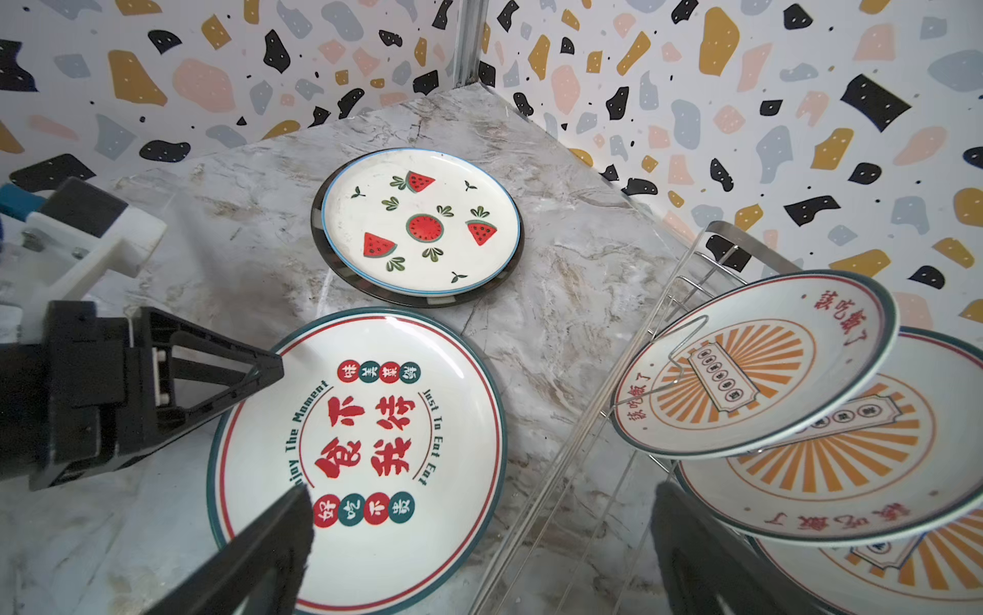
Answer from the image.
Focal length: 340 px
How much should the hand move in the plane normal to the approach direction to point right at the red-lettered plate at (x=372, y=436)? left: 8.2 centimeters, then down: 11.5 centimeters
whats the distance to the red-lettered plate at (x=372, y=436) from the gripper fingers 19.3 centimeters
